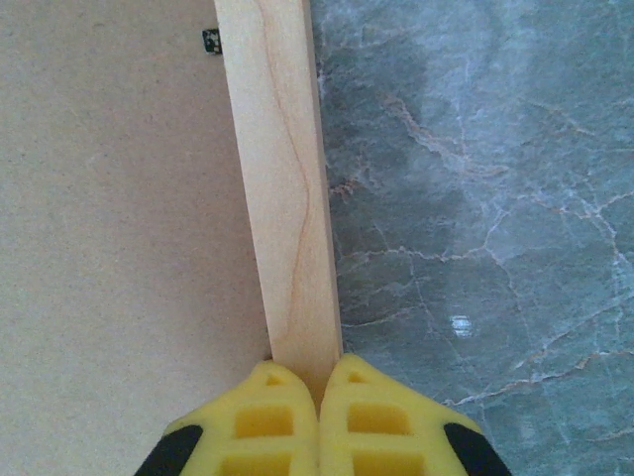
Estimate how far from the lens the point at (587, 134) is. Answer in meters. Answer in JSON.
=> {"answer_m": 0.081}
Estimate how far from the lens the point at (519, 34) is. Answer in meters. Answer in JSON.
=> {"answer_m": 0.076}
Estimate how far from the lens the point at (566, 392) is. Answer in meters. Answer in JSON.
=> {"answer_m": 0.102}
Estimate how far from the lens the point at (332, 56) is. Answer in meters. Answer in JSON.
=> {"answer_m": 0.080}
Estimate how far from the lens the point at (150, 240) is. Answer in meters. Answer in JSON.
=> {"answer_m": 0.098}
